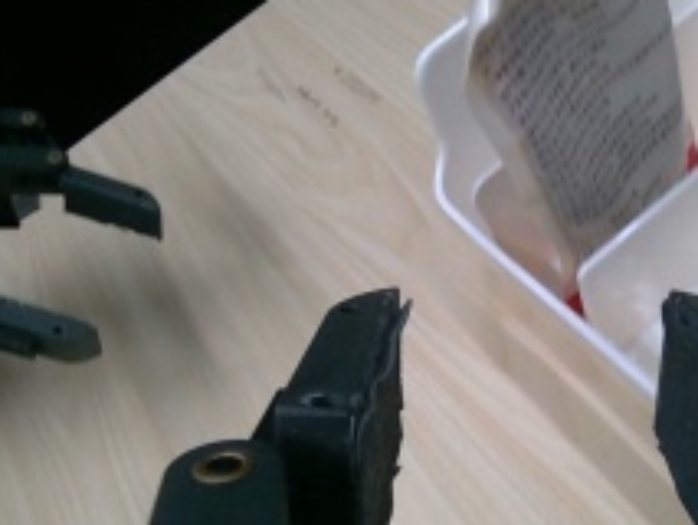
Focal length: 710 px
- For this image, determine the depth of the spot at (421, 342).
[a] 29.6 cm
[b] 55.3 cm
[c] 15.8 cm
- a
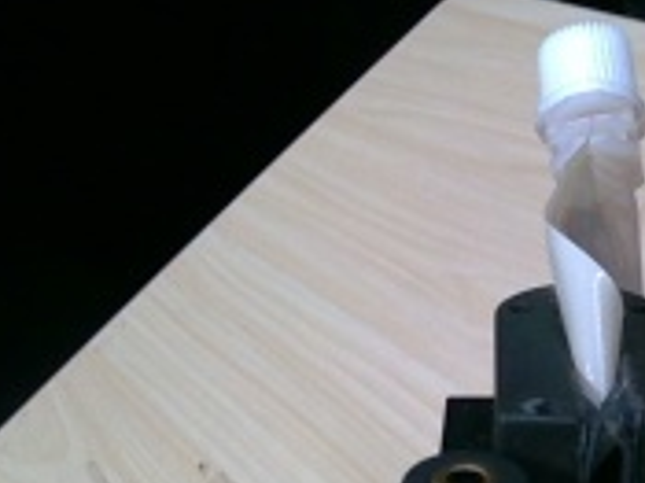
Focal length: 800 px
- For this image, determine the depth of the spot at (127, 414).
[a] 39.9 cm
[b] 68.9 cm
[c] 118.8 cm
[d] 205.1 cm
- a
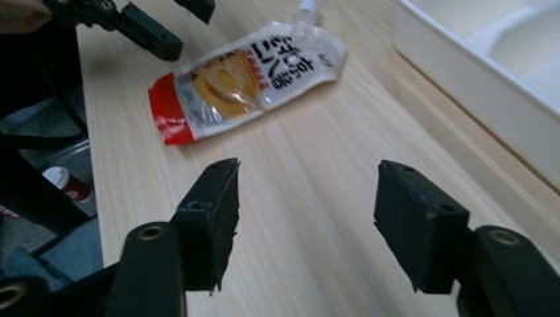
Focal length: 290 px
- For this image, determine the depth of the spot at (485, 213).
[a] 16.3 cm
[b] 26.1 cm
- a
